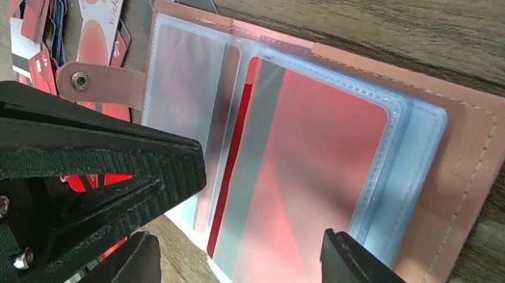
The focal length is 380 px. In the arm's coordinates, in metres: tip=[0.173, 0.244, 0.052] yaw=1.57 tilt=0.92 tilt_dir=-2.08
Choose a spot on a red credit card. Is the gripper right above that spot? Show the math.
Red credit card: pixel (314, 177)
Where the gripper would land: (312, 229)
Offset right in the image ≈ 0.000 m
Offset up in the image ≈ 0.016 m
Image right, in the arm's axes = (cos(yaw), sin(yaw)) = (cos(1.57), sin(1.57)) = (0.001, 1.000)
Image up, in the arm's axes = (-sin(yaw), cos(yaw)) = (-1.000, 0.001)
Move = offset right × image right + offset up × image up = 0.000 × (0.001, 1.000) + 0.016 × (-1.000, 0.001) = (-0.016, 0.000) m
Goal = tip + move = (0.173, 0.244) + (-0.016, 0.000) = (0.157, 0.244) m
Distance to move = √((-0.016)² + 0.000²) = 0.016 m
Lined up (within 0.02 m)? 0.016 < 0.02, so yes
